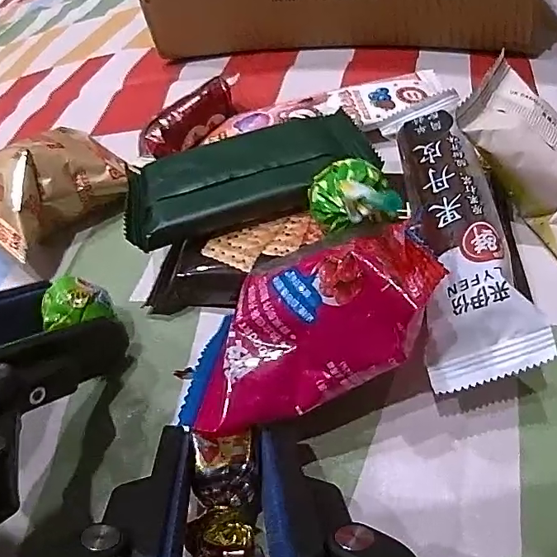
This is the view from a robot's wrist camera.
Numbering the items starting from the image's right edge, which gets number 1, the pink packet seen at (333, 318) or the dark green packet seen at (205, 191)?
The pink packet.

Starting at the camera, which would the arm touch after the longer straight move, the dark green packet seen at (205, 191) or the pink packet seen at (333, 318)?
The dark green packet.

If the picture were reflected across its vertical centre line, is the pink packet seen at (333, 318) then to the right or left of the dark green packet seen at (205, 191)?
Left.

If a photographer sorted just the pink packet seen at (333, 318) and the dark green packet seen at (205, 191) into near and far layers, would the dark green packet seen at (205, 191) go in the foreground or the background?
The background.

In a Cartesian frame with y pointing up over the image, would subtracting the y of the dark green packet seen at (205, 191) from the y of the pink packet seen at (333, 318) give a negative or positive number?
Negative.

